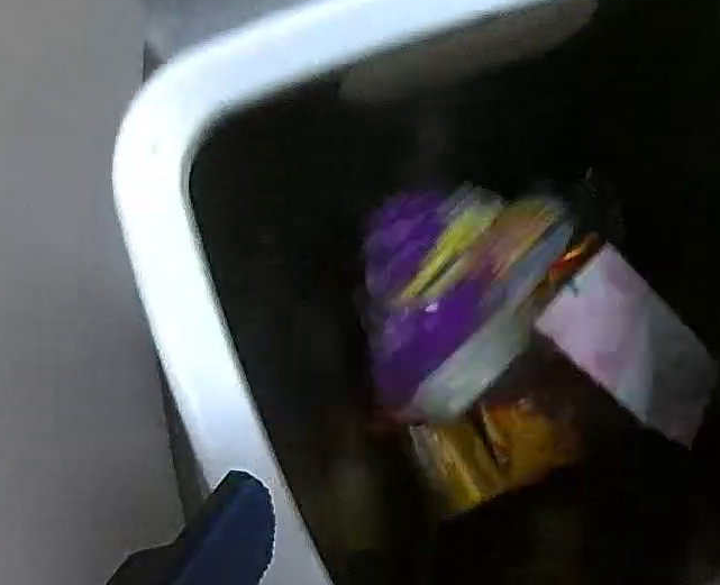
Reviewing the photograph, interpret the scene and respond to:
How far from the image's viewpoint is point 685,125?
0.24m

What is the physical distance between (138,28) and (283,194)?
0.735ft

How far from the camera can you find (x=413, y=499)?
35.9cm

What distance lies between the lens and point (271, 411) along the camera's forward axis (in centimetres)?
16.5

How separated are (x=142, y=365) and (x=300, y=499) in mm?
232

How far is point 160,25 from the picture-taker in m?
0.48

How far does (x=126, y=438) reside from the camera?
332 mm

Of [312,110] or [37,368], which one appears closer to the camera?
[312,110]

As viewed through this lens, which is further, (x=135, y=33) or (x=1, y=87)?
(x=135, y=33)

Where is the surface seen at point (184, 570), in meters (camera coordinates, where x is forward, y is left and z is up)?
(0.089, 0.026, -0.038)

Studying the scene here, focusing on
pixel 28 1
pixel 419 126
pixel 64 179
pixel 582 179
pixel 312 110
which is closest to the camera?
pixel 312 110

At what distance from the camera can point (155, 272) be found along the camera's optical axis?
150 millimetres

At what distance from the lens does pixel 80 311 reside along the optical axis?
30.1 cm

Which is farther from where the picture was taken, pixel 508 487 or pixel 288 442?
pixel 508 487

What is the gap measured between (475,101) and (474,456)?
21.5 cm

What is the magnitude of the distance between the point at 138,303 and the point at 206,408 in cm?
23.9

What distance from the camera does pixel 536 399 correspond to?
36.0 cm

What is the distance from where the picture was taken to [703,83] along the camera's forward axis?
21.6 centimetres

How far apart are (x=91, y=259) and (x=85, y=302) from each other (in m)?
0.02

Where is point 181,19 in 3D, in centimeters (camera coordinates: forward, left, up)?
(47.4, 14.1, 19.6)

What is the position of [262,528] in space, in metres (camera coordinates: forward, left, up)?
(0.111, 0.018, -0.039)

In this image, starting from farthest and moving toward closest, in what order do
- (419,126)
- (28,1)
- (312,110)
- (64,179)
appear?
(64,179), (28,1), (419,126), (312,110)

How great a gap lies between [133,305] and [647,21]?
289 millimetres
